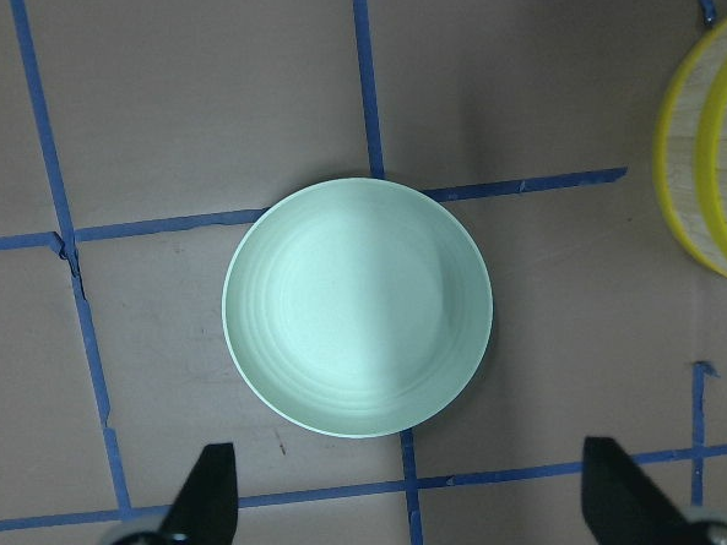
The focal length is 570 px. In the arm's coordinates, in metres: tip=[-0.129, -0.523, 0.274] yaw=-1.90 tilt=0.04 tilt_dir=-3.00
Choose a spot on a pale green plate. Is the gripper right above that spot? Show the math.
Pale green plate: pixel (356, 299)
Going straight down, the gripper lands at: (373, 274)
Gap right in the image ≈ -0.014 m
Gap up in the image ≈ -0.020 m
Image right, in the arm's axes = (cos(yaw), sin(yaw)) = (cos(-1.90), sin(-1.90)) = (-0.323, -0.946)
Image up, in the arm's axes = (-sin(yaw), cos(yaw)) = (0.946, -0.323)
Move = gap right × image right + gap up × image up = -0.014 × (-0.323, -0.946) + (-0.020) × (0.946, -0.323) = (-0.014, 0.020) m
Target = tip + move = (-0.129, -0.523) + (-0.014, 0.020) = (-0.143, -0.503) m
Distance to move = √((-0.014)² + 0.020²) = 0.024 m
Lined up (within 0.02 m)? 0.024 ≥ 0.02, so no
